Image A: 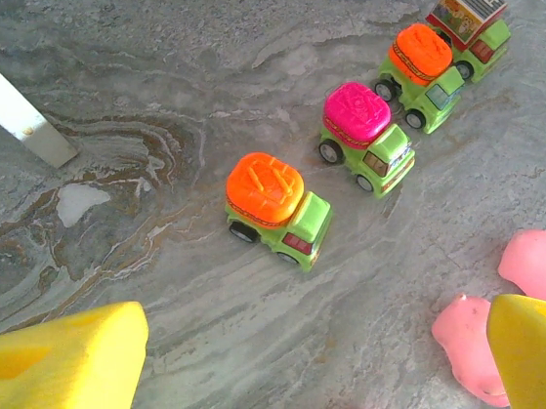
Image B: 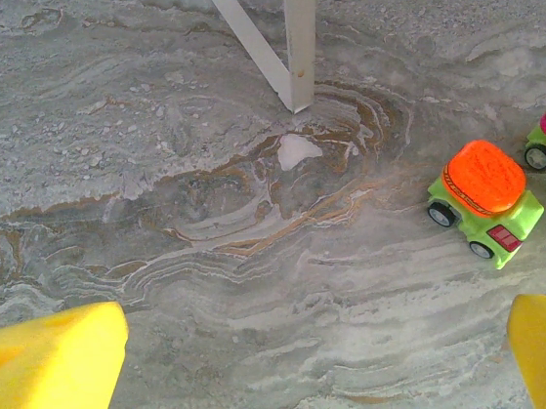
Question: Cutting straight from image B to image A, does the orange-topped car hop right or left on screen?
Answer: Left

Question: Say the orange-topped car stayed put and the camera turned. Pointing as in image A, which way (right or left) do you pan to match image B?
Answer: Left

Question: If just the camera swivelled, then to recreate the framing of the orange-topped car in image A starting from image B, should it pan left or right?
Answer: Right

